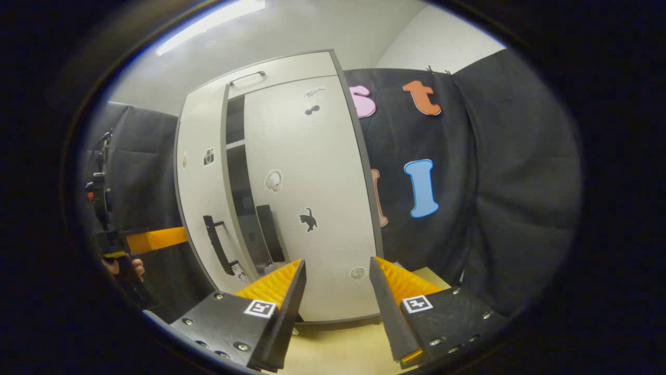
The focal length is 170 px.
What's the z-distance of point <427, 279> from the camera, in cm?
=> Approx. 61.4 cm
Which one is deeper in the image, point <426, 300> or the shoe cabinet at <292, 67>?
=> The shoe cabinet at <292, 67>
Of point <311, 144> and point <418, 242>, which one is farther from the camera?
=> Point <418, 242>
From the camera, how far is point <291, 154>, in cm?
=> Approx. 33.8 cm
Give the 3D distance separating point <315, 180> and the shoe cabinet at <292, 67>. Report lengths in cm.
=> Approx. 37.3 cm
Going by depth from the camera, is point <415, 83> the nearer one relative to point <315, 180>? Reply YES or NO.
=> NO
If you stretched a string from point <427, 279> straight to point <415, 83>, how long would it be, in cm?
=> Approx. 115.4 cm
